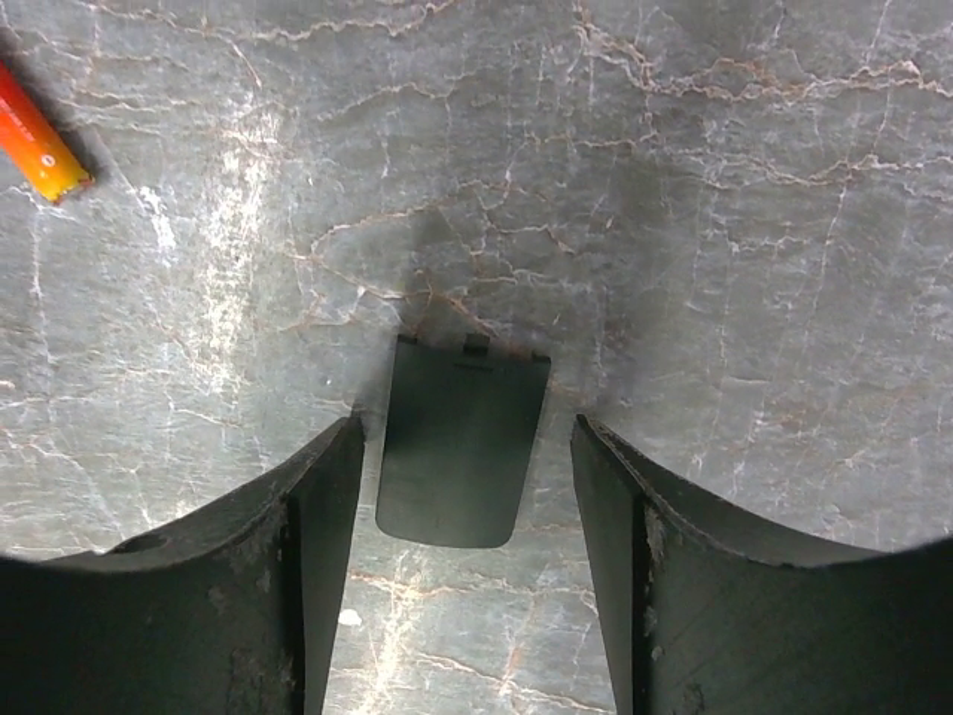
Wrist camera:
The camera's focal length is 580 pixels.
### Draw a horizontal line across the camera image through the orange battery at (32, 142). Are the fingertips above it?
no

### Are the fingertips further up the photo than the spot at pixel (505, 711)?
yes

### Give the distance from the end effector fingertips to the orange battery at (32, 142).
4.4 in

